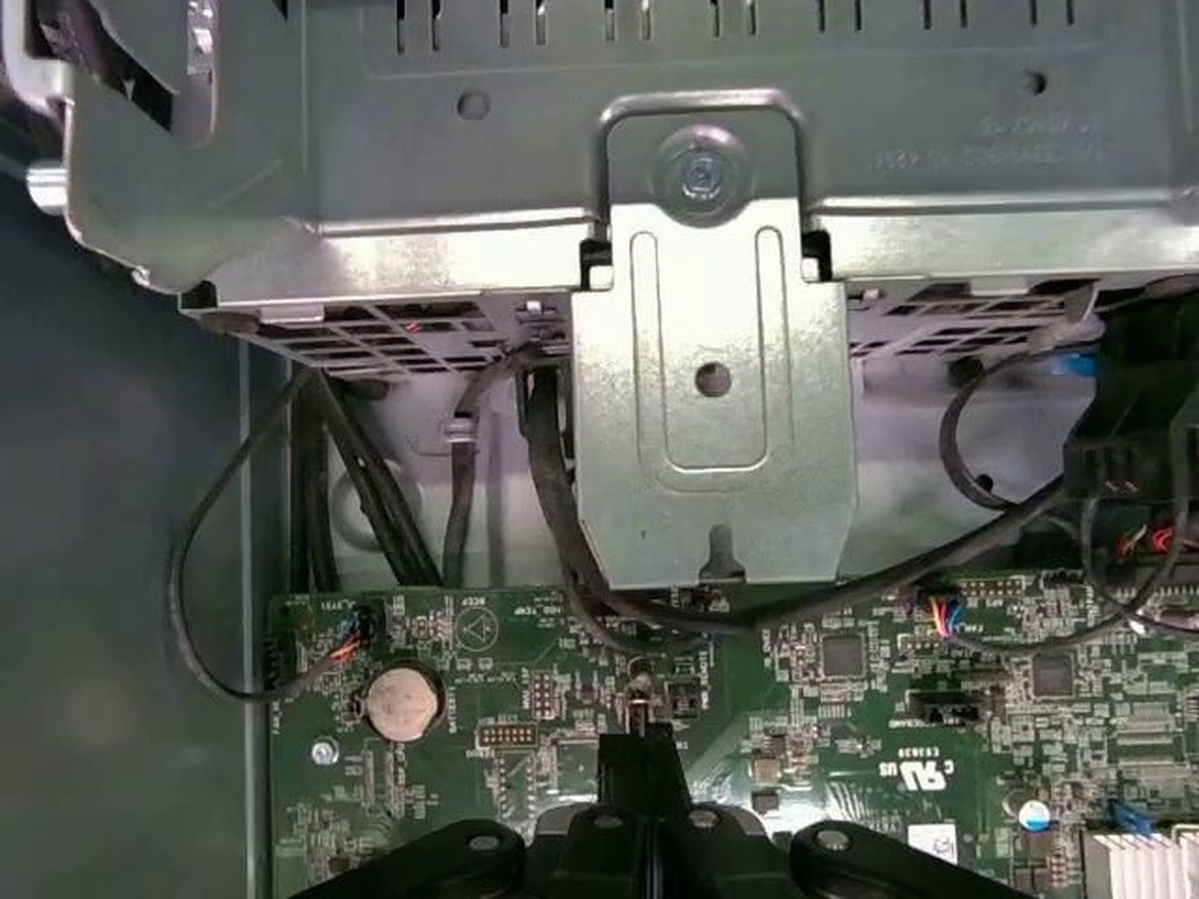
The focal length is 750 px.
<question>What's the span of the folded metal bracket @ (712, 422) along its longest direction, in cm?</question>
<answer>About 8.2 centimetres, I think.</answer>
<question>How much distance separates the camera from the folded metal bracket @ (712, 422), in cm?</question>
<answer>Estimated at 12.9 centimetres.</answer>
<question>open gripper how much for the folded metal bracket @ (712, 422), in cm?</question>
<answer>4.7 centimetres, roughly.</answer>
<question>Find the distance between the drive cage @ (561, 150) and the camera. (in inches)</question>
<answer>The drive cage @ (561, 150) sits about 5.2 inches away.</answer>
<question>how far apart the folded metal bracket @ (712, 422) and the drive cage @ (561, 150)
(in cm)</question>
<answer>Approximately 5.5 centimetres.</answer>
